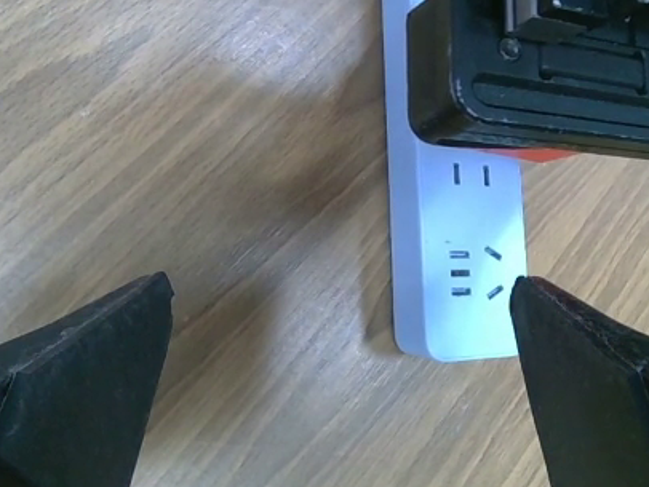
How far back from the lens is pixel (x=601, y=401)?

Roughly 94 millimetres

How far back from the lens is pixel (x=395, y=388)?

Roughly 230 millimetres

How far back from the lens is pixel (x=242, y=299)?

Roughly 213 millimetres

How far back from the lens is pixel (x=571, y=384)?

Roughly 109 millimetres

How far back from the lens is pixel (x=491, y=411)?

Roughly 244 millimetres

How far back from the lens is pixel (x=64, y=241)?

Roughly 196 millimetres

